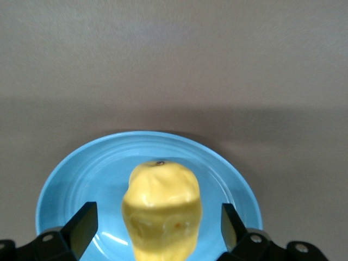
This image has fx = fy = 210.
- Which is at a greater distance from the camera, the potato at pixel (161,209) or pixel (68,203)?
= pixel (68,203)
- How far back from the lens is pixel (181,59), in cm? Number only.
= 16.9
- Tell me how far it is between pixel (73,62) and the potato at pixel (161,209). In cm, please. Number only.
= 13.6
- Checking: how far is pixel (282,151) from my camera right now, in cm? Number only.
= 18.7
- Estimate the camera's range to pixel (67,77). In cm, please. Number only.
= 17.5
- What is the distance between the camera and pixel (73,62), in cm? Number only.
= 17.2
- Range to pixel (329,97), in cm? Number only.
= 17.4
- How long would a straight line from pixel (52,214) to pixel (67,77) be, in cm? Number only.
= 12.5
